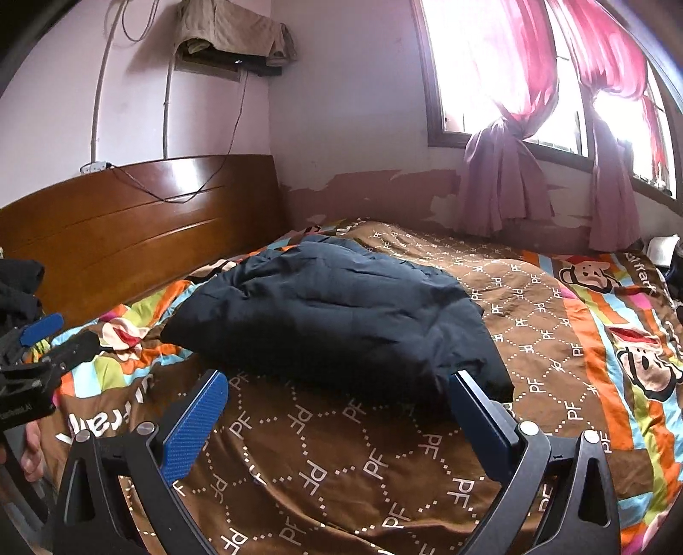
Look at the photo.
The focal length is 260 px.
> Could you figure out which of the spot at pixel column 491, row 312 and the spot at pixel column 264, row 294 is farther away?
The spot at pixel column 491, row 312
> How far back from the spot at pixel column 240, row 380 is the spot at pixel column 521, row 181 along the optical axis?
About 20.1 inches
> How far does the spot at pixel column 132, row 350 lie from the point of view of this shot?
About 18.4 inches
> Tell me the distance between the spot at pixel column 174, row 375 and the spot at pixel column 264, row 294.
About 8.7 inches
> Has the spot at pixel column 264, row 327 got more than 20 inches of space between it and the camera? Reply YES or NO.
NO
> Can you tell how far the spot at pixel column 174, row 375 is from the camera?
About 14.6 inches
> Estimate, in the real 3D scene, the distance from the spot at pixel column 240, row 380 to the spot at pixel column 491, row 312.
About 19.1 inches
> How long would a straight line from the spot at pixel column 264, row 327 to the spot at pixel column 521, row 181 be?
About 45.6 inches
